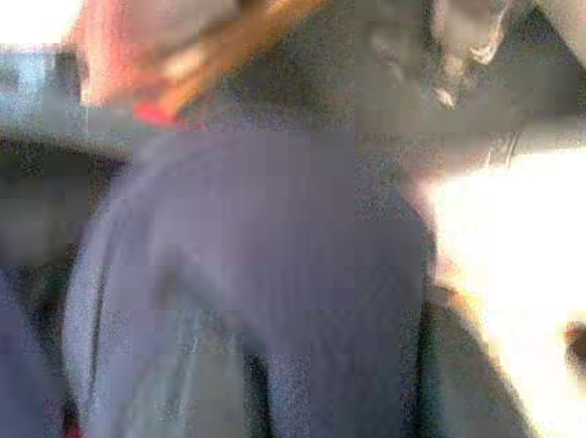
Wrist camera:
> Find the depth of the spot at pixel column 380, row 195. Report lengths in metres. Leave out the unit.
0.078
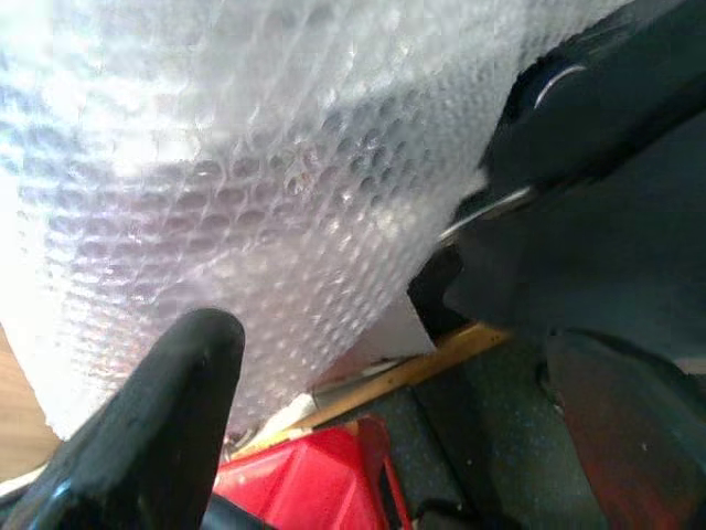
> Find the depth of the bubble wrap at pixel column 255, row 188. Report lengths in metres. Leave out the unit.
0.117
